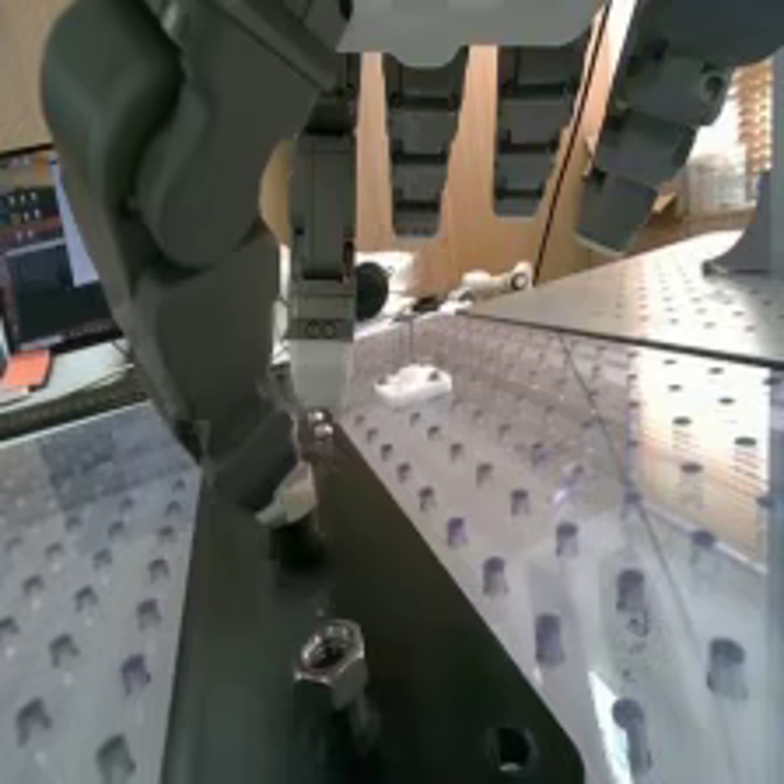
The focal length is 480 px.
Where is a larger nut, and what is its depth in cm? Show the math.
Location: (334, 666)
Edges: (308, 641), (365, 681)
Span in the image = √((365 − 308)² + (681 − 641)²) = 70 px
Physical span ≈ 1.2 cm
Depth = focal length × physical span / span in the image = 480 × 1.2 / 70 = 8.2 cm
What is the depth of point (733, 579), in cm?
11.2
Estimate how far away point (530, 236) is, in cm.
308.4
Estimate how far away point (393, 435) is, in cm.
24.0
